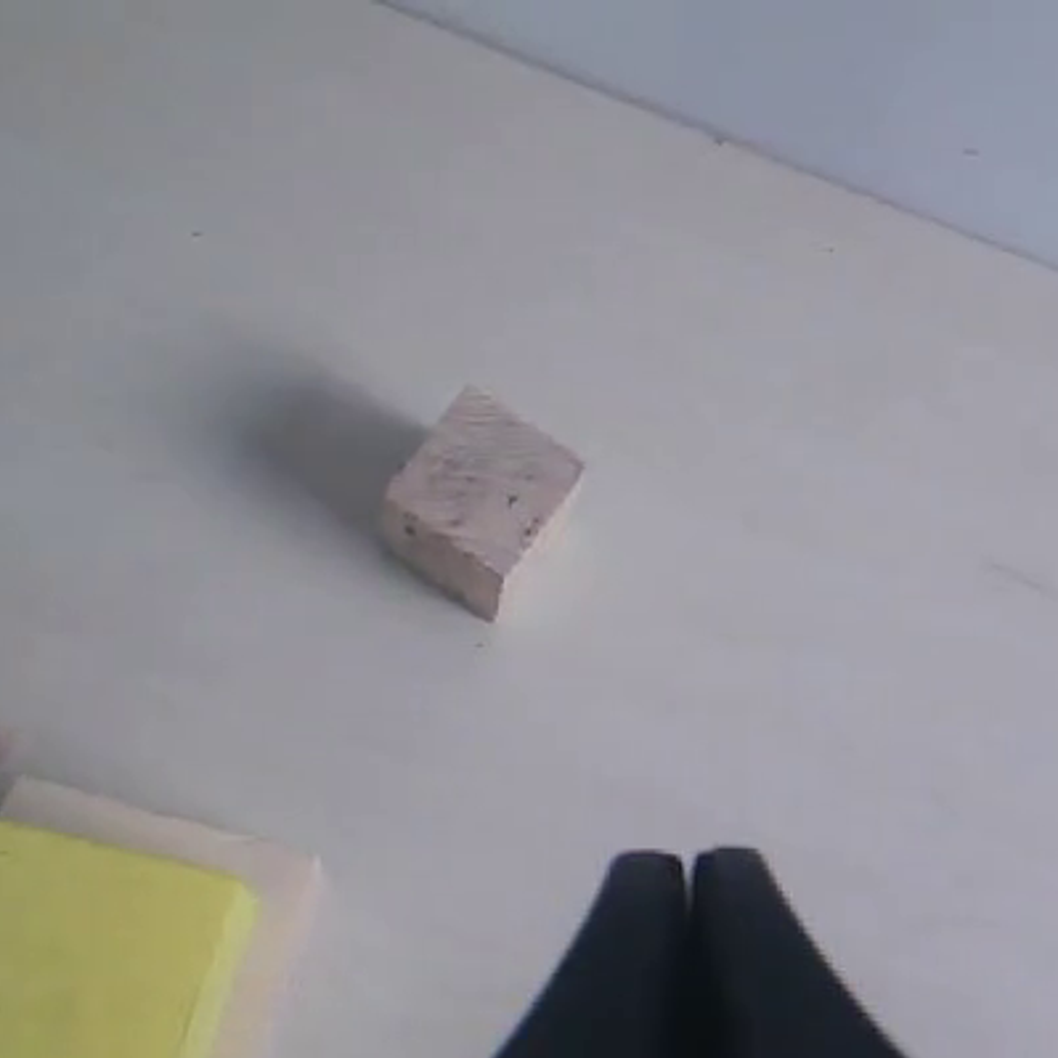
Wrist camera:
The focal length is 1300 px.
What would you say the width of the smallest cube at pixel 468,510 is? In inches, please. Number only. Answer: 1.9
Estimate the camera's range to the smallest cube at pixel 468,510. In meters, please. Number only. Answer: 0.421
